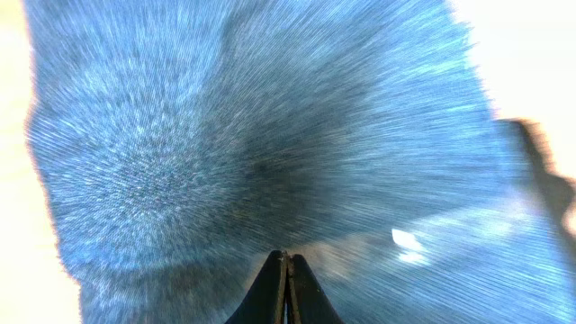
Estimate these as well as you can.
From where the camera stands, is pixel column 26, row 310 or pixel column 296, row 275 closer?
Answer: Pixel column 296, row 275
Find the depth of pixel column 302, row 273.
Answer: 7.7 centimetres
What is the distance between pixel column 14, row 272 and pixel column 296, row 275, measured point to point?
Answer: 24.9 centimetres
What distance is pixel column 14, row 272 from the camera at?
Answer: 21.2 centimetres
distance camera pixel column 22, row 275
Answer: 21.2 centimetres
